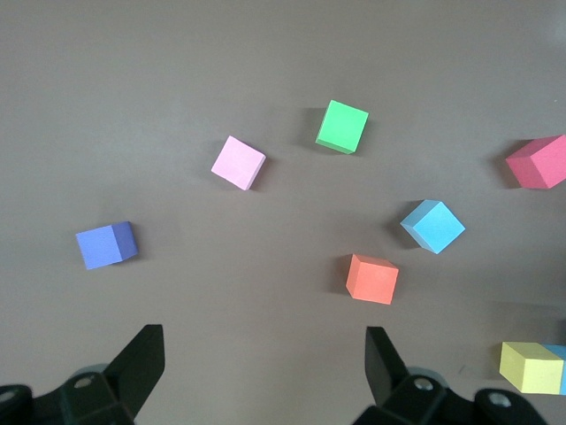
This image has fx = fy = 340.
### Shifting my gaze from the orange block at pixel (372, 276) to the purple block at pixel (239, 163) in this shot, do my eyes move right or left?
left

### If the purple block at pixel (239, 163) is handed over to where the orange block at pixel (372, 276) sits, which way does it travel in the image, left or right?
right

